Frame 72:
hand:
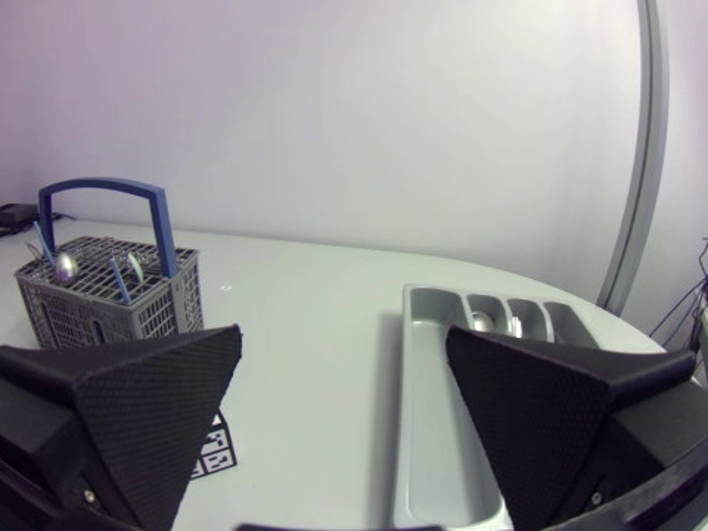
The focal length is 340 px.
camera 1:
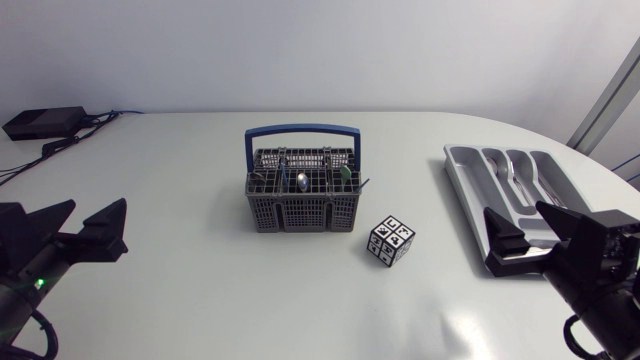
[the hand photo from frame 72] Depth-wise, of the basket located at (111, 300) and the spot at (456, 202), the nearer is the basket located at (111, 300).
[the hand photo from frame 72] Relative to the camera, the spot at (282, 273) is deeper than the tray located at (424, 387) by 10.0 inches.
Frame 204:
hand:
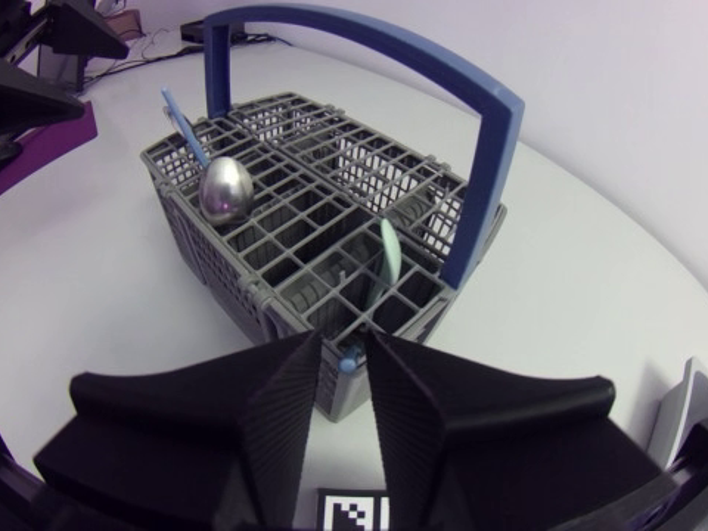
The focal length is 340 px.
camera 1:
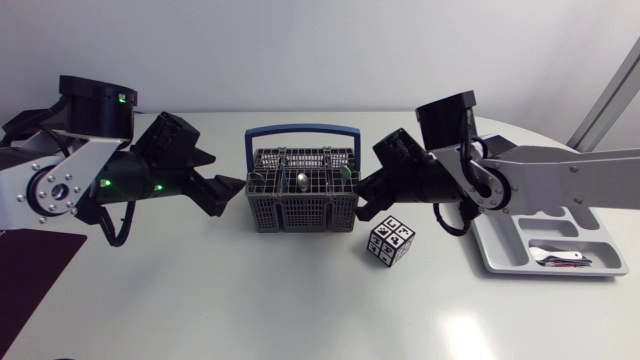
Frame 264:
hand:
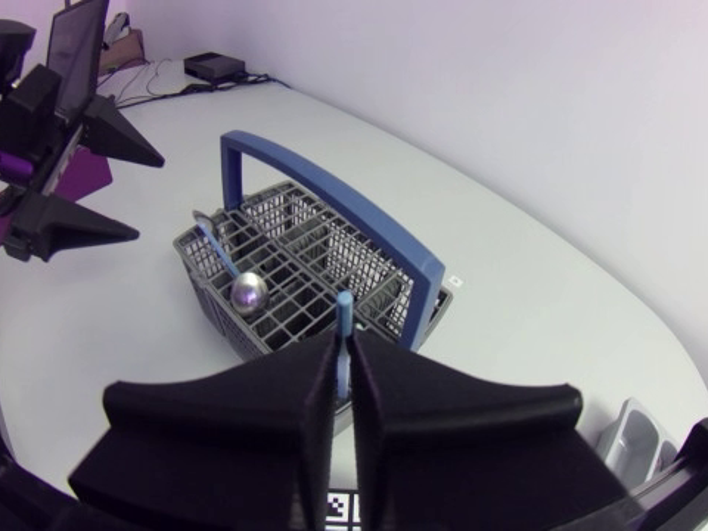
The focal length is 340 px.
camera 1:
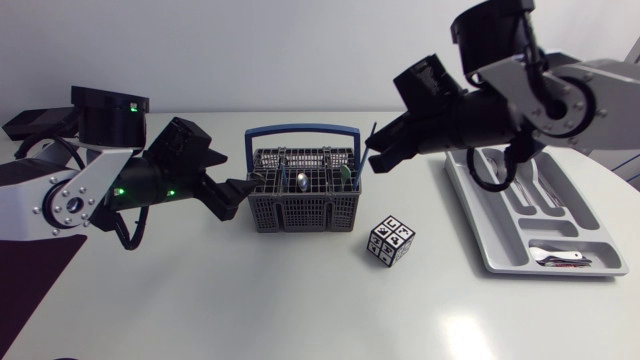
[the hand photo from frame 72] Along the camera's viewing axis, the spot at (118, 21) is 22.5 inches out.
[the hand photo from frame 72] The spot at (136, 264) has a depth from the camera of 10.8 inches.
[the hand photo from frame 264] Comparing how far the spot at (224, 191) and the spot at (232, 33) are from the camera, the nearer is the spot at (224, 191).
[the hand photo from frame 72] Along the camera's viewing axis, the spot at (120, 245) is 14.3 inches out.
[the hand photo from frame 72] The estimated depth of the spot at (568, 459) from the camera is 1.8 inches.
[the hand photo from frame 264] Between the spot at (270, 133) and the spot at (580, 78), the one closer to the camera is the spot at (580, 78).
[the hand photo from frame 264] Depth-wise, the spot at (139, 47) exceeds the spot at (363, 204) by 50.5 inches.
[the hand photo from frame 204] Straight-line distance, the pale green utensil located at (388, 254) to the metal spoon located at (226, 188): 3.3 inches.
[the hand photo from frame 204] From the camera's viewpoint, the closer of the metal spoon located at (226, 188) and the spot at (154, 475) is the spot at (154, 475).
